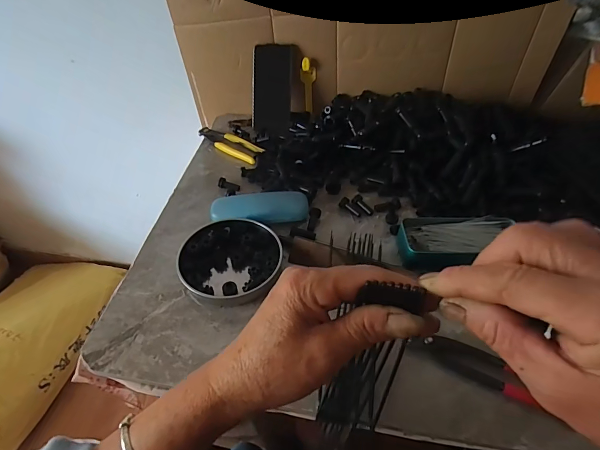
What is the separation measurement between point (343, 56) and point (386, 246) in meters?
0.422

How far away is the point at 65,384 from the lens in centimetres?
108.0

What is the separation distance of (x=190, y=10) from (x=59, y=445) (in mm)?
750

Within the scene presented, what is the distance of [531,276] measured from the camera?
0.173m

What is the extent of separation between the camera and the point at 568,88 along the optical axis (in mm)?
735

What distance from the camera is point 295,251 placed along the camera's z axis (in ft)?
1.636

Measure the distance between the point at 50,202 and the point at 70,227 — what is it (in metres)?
0.118

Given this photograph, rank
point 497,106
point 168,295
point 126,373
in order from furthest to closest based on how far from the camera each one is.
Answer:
point 497,106
point 168,295
point 126,373

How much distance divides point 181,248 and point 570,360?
0.430m

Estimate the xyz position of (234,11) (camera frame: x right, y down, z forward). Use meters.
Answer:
(-0.132, -0.423, 0.699)

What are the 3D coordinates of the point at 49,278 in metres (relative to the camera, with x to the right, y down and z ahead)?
(-0.986, 0.209, 1.309)

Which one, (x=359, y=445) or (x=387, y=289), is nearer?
(x=387, y=289)

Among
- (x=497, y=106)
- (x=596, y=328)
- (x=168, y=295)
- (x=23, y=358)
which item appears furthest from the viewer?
(x=23, y=358)

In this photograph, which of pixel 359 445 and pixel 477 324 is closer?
pixel 477 324

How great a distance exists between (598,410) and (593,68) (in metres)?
0.741

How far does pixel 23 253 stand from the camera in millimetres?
1466

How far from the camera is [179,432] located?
0.651 feet

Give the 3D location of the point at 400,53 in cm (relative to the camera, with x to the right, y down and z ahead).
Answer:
(19.1, -33.0, 71.2)

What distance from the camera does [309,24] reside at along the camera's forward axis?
2.303 feet

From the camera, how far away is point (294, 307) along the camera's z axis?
0.206m

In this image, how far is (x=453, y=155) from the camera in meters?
0.624

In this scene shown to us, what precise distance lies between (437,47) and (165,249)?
2.021 ft

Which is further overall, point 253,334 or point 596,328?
point 253,334
